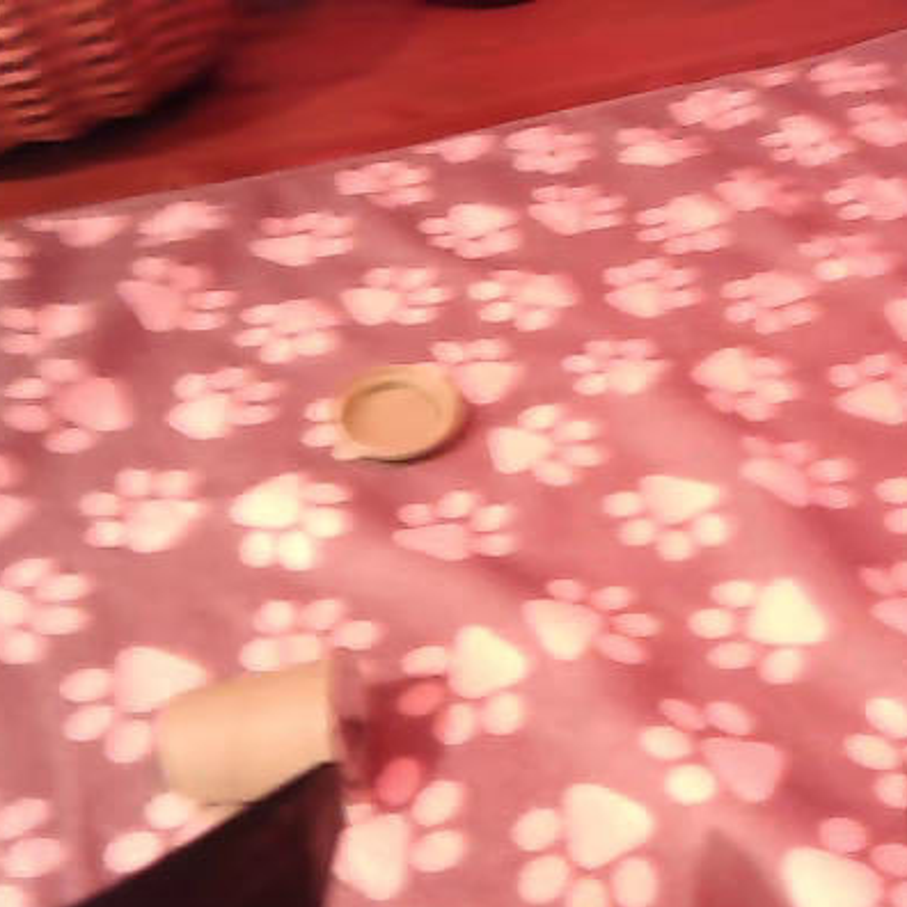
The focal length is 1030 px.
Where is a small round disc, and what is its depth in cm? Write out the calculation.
Pixel: (399, 413)
Endpoints: (337, 413), (468, 413)
Apparent span = 468 - 337 = 131 px
True span ≈ 3.9 cm
Depth = focal length * true span / apparent span = 1030 * 3.9 / 131 = 30.7 cm
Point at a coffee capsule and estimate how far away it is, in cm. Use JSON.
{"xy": [253, 729], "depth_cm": 21.5}
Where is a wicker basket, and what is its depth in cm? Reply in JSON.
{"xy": [21, 67], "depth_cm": 36.7}
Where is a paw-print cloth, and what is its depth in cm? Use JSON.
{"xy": [805, 413], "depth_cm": 32.1}
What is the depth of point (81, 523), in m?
0.284
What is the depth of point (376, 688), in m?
0.253
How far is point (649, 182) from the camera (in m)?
0.402
